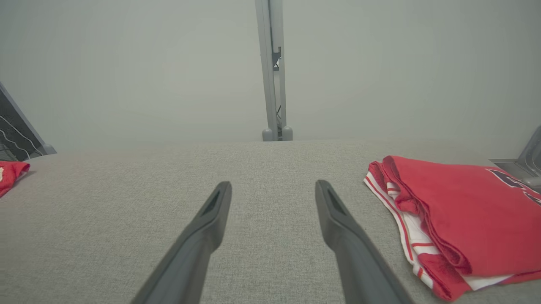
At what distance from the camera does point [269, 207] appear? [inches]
10.7 in

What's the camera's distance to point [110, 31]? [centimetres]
62.5 cm

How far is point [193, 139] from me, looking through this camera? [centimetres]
81.8 cm

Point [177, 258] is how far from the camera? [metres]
0.065 m

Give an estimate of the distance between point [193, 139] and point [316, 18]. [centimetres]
58.9 cm

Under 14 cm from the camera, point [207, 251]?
Yes

